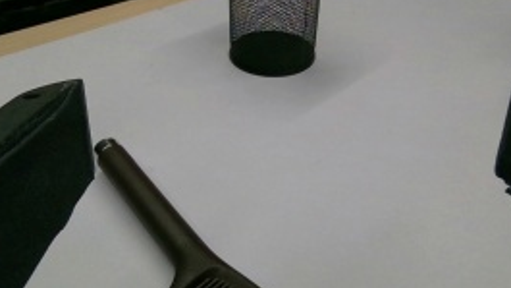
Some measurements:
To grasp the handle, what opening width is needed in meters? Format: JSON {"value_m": 0.016}
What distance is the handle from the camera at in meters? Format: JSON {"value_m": 0.213}
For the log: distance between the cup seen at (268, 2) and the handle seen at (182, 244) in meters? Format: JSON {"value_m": 0.202}
